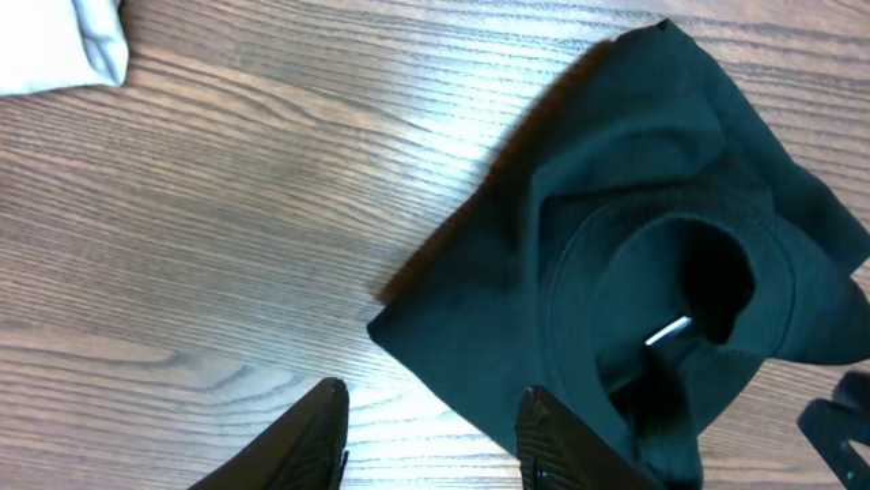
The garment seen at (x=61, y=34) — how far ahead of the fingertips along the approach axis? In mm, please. about 125 mm
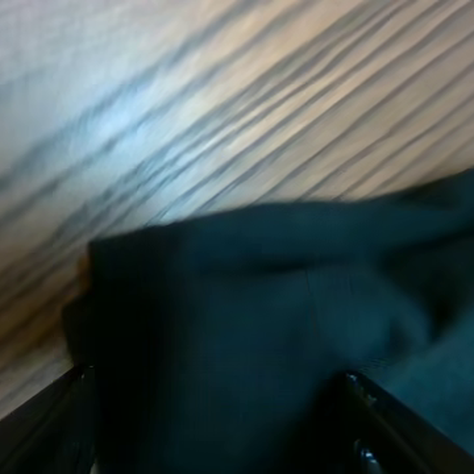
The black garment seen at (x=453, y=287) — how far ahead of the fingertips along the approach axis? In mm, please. about 46 mm
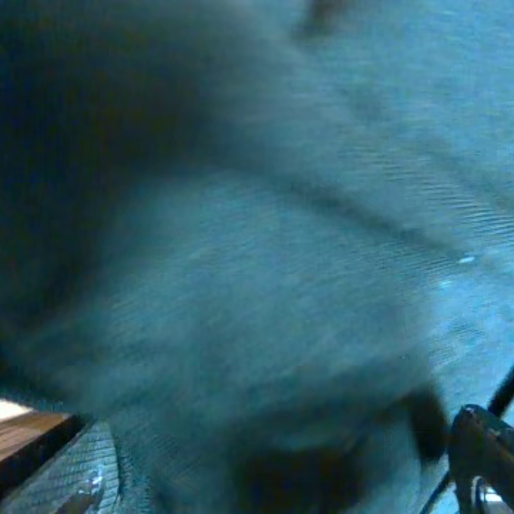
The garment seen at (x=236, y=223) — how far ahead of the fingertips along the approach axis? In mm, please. about 11 mm
